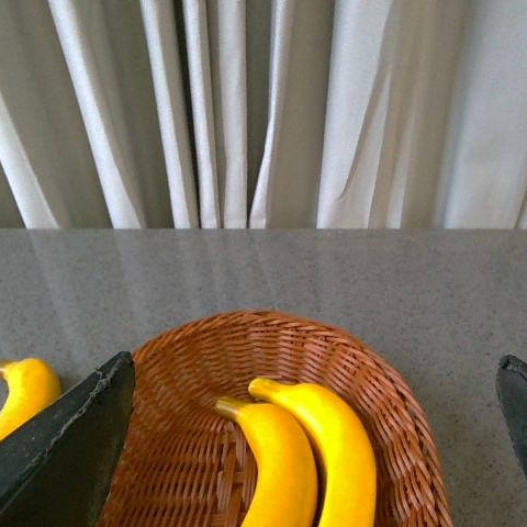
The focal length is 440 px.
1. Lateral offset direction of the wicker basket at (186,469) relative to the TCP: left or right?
left
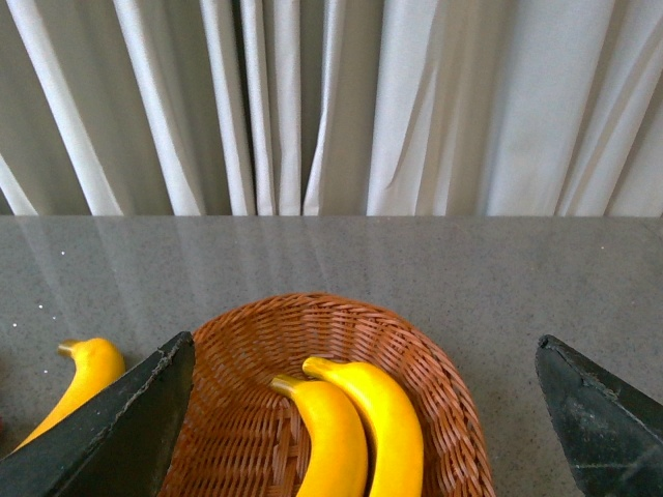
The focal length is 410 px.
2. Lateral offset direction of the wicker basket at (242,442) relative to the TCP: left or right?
left
